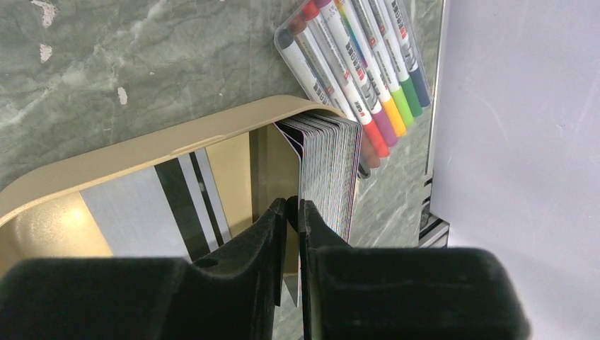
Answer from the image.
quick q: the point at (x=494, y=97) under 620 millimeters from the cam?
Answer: yes
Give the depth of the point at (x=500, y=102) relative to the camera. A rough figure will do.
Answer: That's 12 inches.
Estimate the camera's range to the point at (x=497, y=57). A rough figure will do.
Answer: Somewhere near 12 inches.
